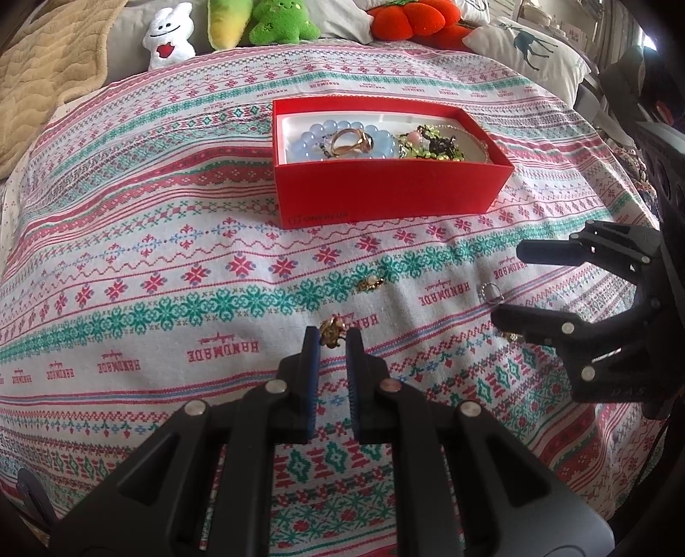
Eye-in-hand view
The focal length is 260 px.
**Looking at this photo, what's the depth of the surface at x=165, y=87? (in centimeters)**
26.3 cm

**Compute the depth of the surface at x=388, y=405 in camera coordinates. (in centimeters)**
7.2 cm

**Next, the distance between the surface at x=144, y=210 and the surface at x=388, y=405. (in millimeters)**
205 mm

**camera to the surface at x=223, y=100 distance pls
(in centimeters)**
27.2 cm

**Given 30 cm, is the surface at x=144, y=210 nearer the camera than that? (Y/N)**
Y

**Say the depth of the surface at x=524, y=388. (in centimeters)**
12.0 cm

